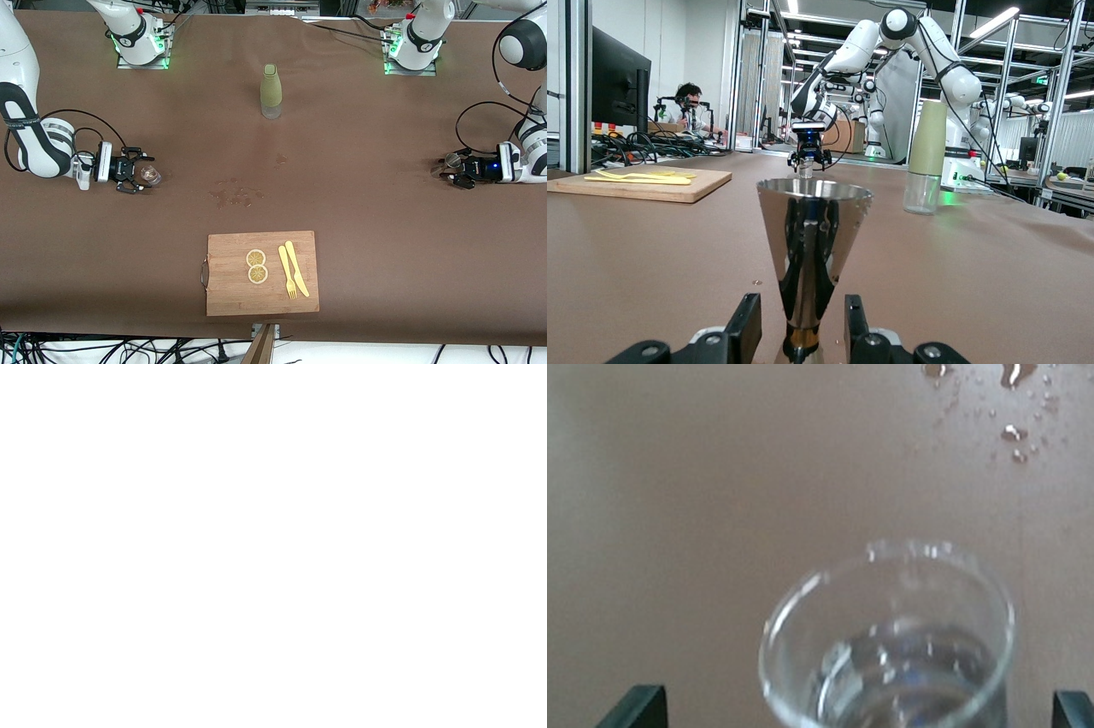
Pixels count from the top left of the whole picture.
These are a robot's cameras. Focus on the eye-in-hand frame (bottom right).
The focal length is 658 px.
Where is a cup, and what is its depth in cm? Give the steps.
Location: (893, 708)
Edge pixels: (770, 708), (1009, 703)
Apparent size = √((1009 - 770)² + (708 - 703)²) = 239 px
Actual size ≈ 6.3 cm
Distance = focal length × actual size / apparent size = 658 × 6.3 / 239 = 17.3 cm
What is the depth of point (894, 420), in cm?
29.4
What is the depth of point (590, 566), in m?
0.245
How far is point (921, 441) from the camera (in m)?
0.278
